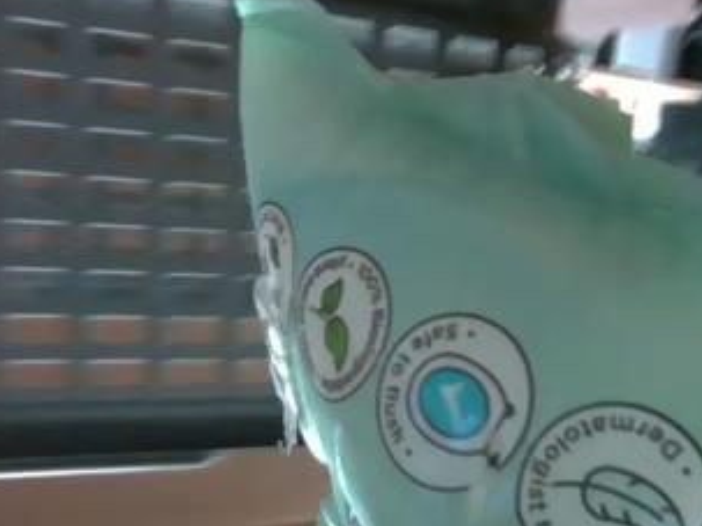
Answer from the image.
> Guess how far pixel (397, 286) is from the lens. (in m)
Approx. 0.082 m.
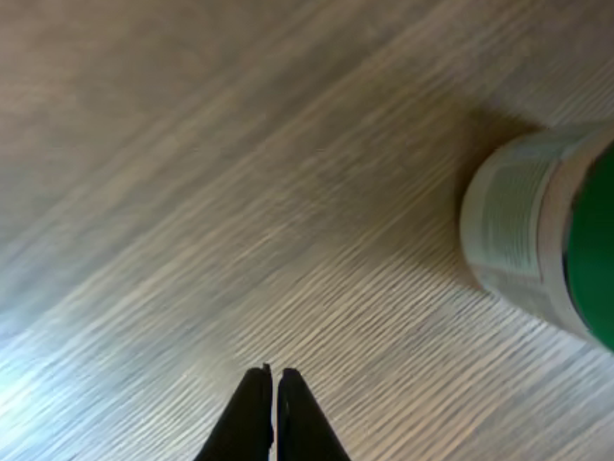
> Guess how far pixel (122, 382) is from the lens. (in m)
Approx. 0.168 m.
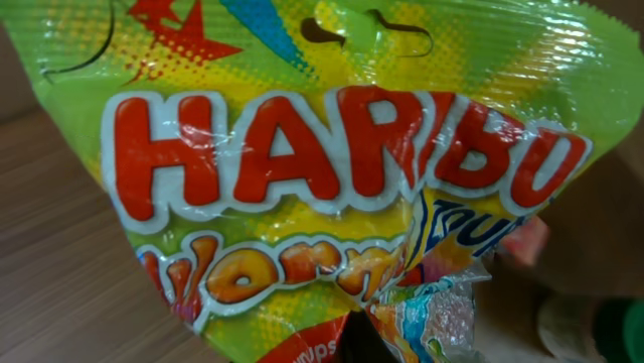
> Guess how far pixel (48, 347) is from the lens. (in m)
Approx. 0.244 m.
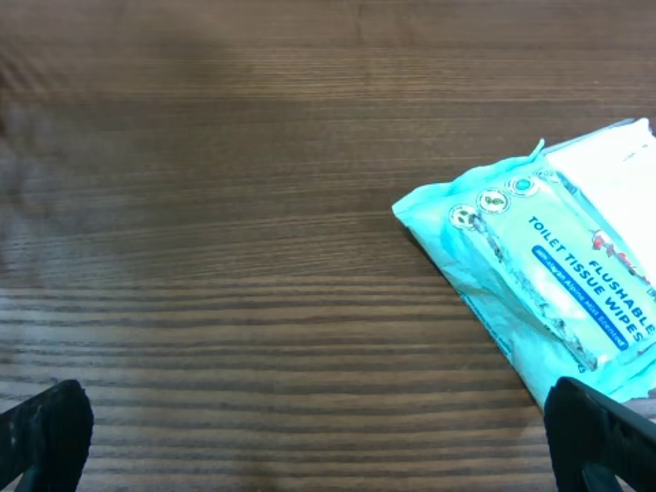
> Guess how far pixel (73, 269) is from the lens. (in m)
Approx. 0.207 m.
